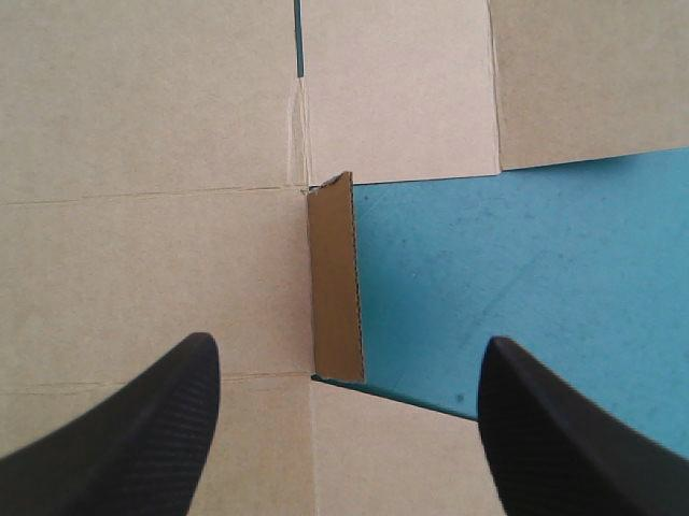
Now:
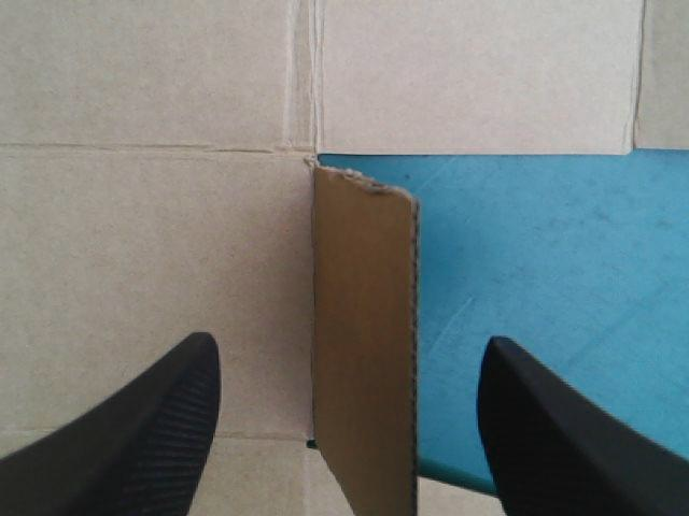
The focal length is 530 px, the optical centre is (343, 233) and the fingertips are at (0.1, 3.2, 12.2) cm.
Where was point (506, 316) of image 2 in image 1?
[438, 284]
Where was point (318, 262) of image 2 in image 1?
[312, 251]
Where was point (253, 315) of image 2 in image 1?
[272, 292]
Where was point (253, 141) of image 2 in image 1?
[269, 182]
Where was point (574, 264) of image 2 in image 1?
[476, 246]
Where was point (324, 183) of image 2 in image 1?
[313, 198]
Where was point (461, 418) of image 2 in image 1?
[415, 359]
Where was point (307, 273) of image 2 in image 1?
[305, 261]
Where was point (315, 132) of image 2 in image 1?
[307, 174]
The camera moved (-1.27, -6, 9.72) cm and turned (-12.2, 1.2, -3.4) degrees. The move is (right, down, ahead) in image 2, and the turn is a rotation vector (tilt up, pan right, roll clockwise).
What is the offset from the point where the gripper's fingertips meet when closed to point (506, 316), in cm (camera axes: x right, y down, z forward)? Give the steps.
Same point in image 1: (438, 284)
Lens distortion: small
With the camera's turn undone = (438, 284) rotated by (12.2, -1.2, 3.4) degrees = (427, 176)
Shift in y = 176 - 316 = -140 px
Pixels from centre = 176 - 233 = -57 px
Depth = (focal length * move down - pixels from centre * move ahead) / shift = (530 * (-6) - (-57) * 9.72) / (-140) = (-3180 - (-554.04)) / (-140) = -2625.96 / (-140) = 18.8 cm
Right of the camera = (x - centre x) * depth / focal length = (506 - 343) * 18.8 / 530 = 5.8 cm
Down from the camera = (y - centre y) * depth / focal length = (316 - 233) * 18.8 / 530 = 2.9 cm
Offset = (right, down, depth) - fingertips = (5.8, 2.9, 18.8) - (0.1, 3.2, 12.2) = (5.7, -0.3, 6.6) cm
Between the fingers? no
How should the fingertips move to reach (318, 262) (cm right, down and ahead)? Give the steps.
Same point in image 1: (312, 251)
Lens distortion: small
With the camera's turn undone = (312, 251) rotated by (12.2, -1.2, 3.4) degrees = (303, 135)
Shift in y = 135 - 262 = -127 px
Pixels from centre = 135 - 233 = -98 px
Depth = (focal length * move down - pixels from centre * move ahead) / shift = (530 * (-6) - (-98) * 9.72) / (-127) = (-3180 - (-952.56)) / (-127) = -2227.44 / (-127) = 17.5 cm
Right of the camera = (x - centre x) * depth / focal length = (318 - 343) * 17.5 / 530 = -0.8 cm
Down from the camera = (y - centre y) * depth / focal length = (262 - 233) * 17.5 / 530 = 1.0 cm
Offset = (right, down, depth) - fingertips = (-0.8, 1.0, 17.5) - (0.1, 3.2, 12.2) = (-0.9, -2.2, 5.3) cm
Between the fingers? no
